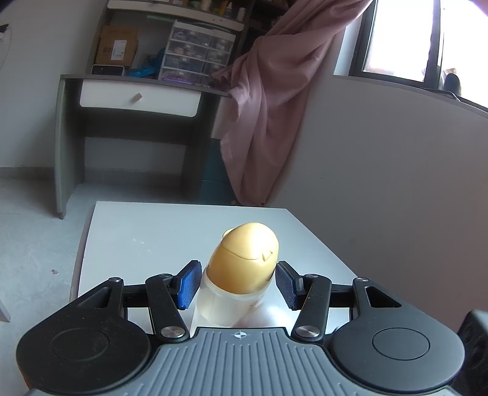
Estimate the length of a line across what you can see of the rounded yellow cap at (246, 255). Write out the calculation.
True span ≈ 4.2 cm
Opposite edges: (228, 291), (262, 224)
Apparent span = sqrt((262 - 228)^2 + (291 - 224)^2) = 75 px
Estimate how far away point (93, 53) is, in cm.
86.8
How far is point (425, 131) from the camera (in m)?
0.54
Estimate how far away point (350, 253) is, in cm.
82.5
